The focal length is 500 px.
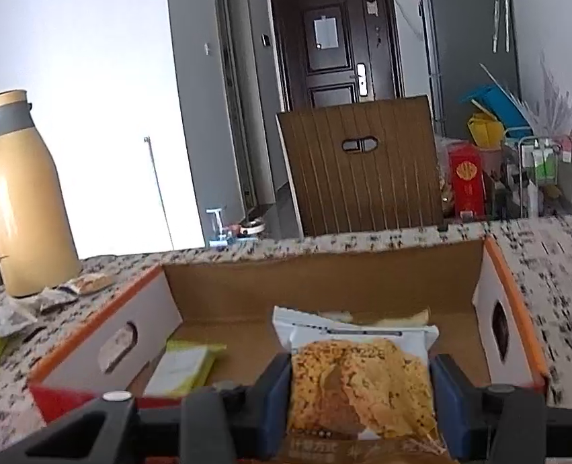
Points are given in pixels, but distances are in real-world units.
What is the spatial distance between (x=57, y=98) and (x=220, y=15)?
1.384 metres

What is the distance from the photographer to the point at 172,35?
8.870 ft

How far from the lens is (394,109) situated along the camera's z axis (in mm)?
1237

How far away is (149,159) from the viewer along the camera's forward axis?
2.905 metres

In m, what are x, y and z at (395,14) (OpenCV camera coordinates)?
(0.977, -2.074, 4.348)

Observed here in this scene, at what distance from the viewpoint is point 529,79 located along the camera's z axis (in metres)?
2.422

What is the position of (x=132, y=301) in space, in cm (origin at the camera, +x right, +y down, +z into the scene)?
(-14.2, 6.2, 44.2)

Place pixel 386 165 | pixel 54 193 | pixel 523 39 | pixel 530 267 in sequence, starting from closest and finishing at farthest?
pixel 530 267 < pixel 54 193 < pixel 386 165 < pixel 523 39

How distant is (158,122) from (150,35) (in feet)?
1.692

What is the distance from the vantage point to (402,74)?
4489mm

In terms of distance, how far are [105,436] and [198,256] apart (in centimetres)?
68.7

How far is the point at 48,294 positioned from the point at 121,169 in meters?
2.457

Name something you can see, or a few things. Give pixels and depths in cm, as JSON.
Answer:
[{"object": "brown-edged crisp packet", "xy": [362, 395], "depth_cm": 11.6}]

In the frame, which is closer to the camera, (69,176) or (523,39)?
(523,39)

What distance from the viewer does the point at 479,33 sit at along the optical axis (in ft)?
8.846

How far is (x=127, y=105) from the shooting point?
9.292 feet

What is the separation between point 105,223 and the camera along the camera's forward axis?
3.105 metres

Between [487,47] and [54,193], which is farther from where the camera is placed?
[487,47]
